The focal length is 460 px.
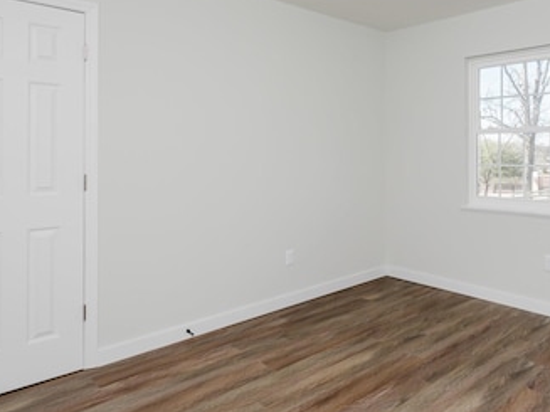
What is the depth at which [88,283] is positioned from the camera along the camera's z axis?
3.30m

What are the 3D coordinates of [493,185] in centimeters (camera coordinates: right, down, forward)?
(204, -18, 393)

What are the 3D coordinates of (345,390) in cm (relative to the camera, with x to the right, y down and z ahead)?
(43, 105, 266)

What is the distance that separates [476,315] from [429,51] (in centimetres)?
254

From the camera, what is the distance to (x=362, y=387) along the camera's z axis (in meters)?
2.68

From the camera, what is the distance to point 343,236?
179 inches

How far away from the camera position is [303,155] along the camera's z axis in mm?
4200

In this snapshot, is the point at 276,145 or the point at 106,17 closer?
the point at 106,17

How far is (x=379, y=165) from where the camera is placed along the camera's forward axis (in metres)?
4.78

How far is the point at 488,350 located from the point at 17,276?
2.94 metres

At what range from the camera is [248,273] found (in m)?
3.95

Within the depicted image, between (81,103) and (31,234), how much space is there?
2.75 ft

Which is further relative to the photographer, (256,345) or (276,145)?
(276,145)

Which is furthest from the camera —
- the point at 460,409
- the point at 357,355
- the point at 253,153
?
the point at 253,153

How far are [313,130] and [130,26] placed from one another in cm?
170

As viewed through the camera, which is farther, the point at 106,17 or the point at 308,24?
the point at 308,24

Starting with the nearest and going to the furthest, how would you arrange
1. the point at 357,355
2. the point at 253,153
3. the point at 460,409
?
the point at 460,409, the point at 357,355, the point at 253,153

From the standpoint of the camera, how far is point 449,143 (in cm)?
415

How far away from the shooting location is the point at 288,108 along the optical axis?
4055 mm

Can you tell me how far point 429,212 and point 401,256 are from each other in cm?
61

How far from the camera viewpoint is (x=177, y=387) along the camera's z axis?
294 cm

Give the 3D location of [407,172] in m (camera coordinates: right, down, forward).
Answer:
(1.40, -0.35, 4.58)

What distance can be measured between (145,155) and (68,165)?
46 centimetres
